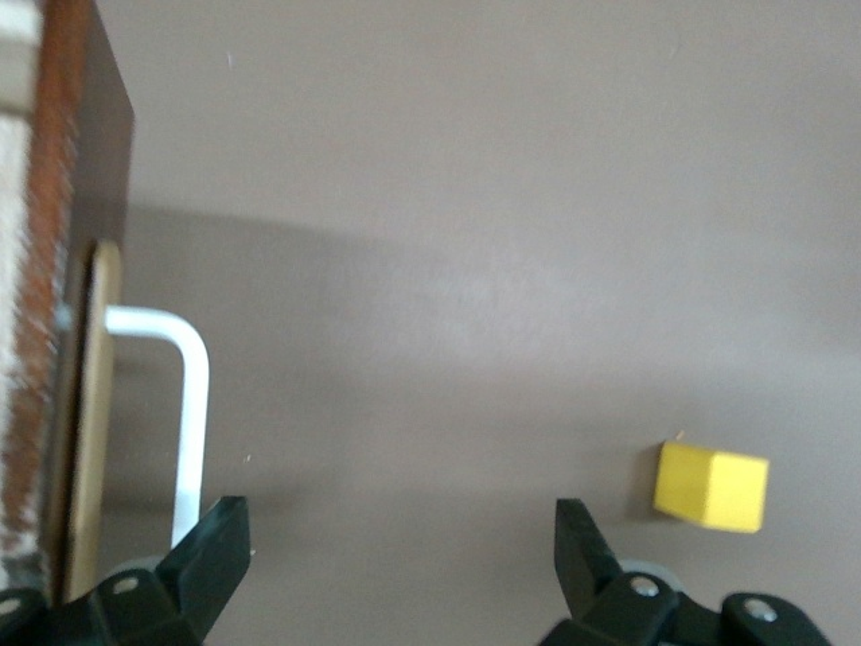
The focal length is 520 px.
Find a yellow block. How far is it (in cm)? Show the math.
Location: (709, 487)
Opposite edges: (704, 525), (718, 451)
Size in pixels = sqrt((718 - 704)^2 + (525 - 451)^2) = 75 px
Physical size ≈ 4.9 cm
Depth = focal length * physical size / size in pixels = 520 * 4.9 / 75 = 34.0 cm
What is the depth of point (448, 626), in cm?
33.8
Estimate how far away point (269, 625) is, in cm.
30.4
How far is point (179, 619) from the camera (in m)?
0.088
